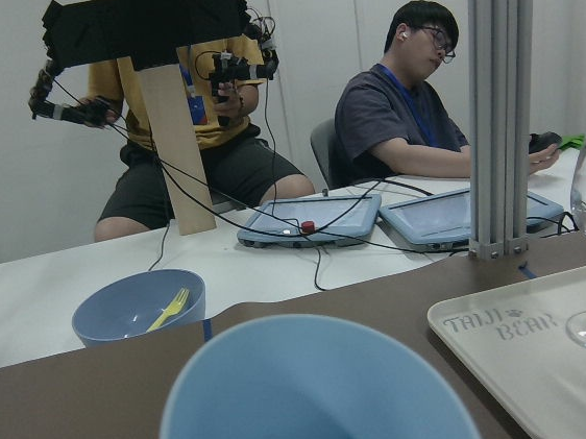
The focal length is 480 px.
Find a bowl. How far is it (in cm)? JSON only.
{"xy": [120, 312], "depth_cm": 76.4}
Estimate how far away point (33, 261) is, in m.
1.22
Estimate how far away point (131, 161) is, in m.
1.55
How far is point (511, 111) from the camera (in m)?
0.56
